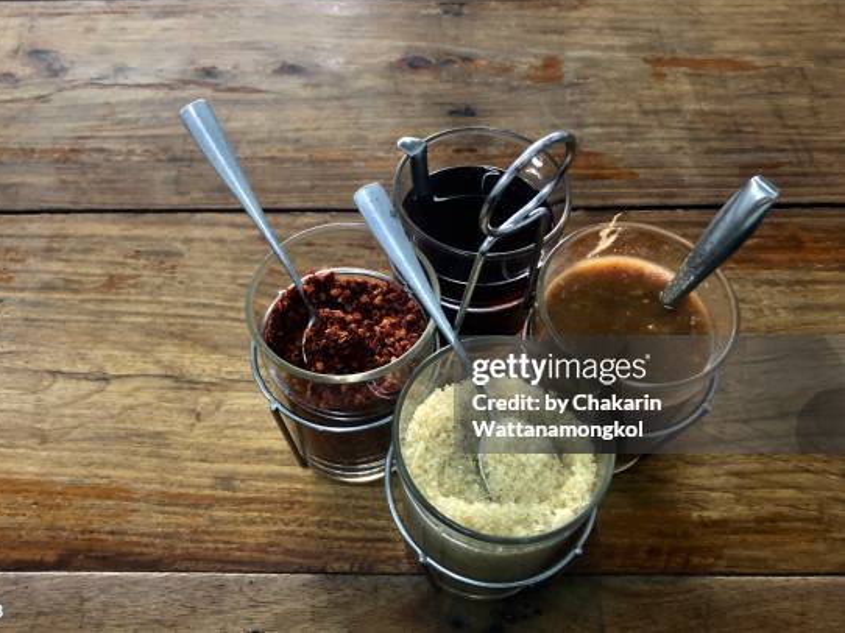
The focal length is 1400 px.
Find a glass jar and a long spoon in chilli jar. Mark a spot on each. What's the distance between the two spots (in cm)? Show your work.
Glass jar: at (348, 395), depth ~ 46.1 cm
Long spoon in chilli jar: at (242, 192), depth ~ 49.0 cm
Gap in the image plane ~ 7.8 cm
Depth gap = 49.0 - 46.1 = 2.9 cm
Distance = sqrt(gap in the image plane**2 + depth gap**2) = sqrt(7.8**2 + 2.9**2) = 8.3 cm
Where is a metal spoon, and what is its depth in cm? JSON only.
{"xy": [413, 278], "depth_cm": 45.9}
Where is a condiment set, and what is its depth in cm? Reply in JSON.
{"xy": [476, 311], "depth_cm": 49.6}
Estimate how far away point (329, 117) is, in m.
0.597
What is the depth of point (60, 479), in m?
0.499
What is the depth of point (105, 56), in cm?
62.9
